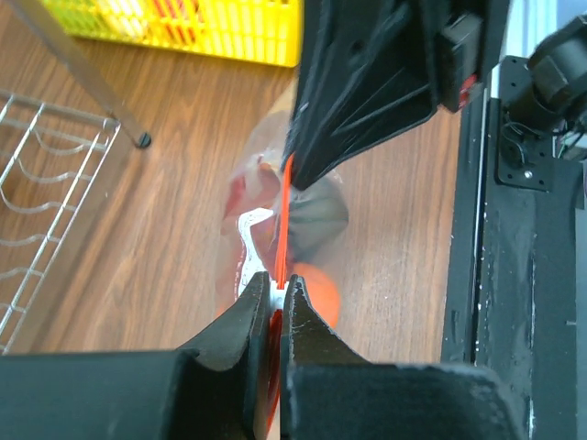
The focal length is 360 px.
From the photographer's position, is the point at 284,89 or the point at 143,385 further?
the point at 284,89

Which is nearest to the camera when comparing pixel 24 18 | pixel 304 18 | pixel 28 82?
pixel 304 18

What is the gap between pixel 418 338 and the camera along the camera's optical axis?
0.408 m

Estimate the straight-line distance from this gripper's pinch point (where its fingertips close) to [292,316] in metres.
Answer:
0.051

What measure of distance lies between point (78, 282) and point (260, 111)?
0.311 meters

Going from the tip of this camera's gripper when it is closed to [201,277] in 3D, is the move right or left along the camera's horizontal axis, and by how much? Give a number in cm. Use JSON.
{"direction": "left", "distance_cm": 10.7}

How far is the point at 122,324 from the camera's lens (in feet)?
1.327

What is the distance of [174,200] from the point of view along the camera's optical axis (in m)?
0.447

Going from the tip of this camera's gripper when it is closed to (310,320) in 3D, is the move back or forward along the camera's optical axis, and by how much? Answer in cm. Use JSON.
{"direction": "back", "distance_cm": 5.3}

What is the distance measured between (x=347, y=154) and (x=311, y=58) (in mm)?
52

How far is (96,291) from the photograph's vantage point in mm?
414

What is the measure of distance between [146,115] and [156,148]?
53 millimetres

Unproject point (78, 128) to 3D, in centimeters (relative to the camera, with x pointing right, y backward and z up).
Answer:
(-29.4, -47.1, 12.6)

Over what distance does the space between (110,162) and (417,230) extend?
0.399 m

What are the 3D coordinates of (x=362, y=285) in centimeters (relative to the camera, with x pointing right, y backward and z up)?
(7.5, -42.3, -7.4)

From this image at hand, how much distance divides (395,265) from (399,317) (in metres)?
0.061

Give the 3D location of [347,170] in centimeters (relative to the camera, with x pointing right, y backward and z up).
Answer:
(6.2, -46.3, 6.7)

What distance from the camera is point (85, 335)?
15.75 inches

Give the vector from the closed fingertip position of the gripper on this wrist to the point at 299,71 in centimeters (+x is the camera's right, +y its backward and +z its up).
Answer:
(0.8, -0.2, 8.8)

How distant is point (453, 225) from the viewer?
17.57 inches

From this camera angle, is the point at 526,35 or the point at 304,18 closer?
the point at 304,18

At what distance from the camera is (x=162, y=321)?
406mm

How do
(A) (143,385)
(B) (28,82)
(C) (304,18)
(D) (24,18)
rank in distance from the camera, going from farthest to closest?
(B) (28,82) > (D) (24,18) > (C) (304,18) > (A) (143,385)

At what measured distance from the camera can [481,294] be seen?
42.2 centimetres

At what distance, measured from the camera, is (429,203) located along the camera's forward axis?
0.454m

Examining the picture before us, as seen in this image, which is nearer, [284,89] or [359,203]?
[359,203]

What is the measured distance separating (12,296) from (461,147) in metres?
0.586
